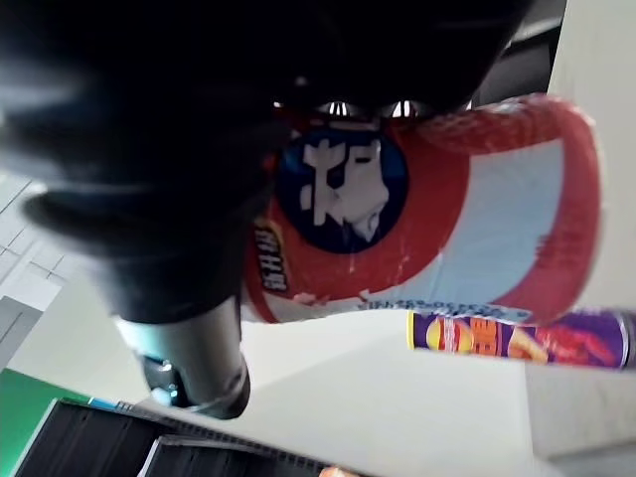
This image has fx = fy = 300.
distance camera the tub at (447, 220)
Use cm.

7.2 cm

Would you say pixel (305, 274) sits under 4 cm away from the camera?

No

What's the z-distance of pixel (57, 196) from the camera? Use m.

0.055 m

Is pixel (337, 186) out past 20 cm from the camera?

No

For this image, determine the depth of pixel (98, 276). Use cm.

6.4 cm

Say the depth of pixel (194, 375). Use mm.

82 mm

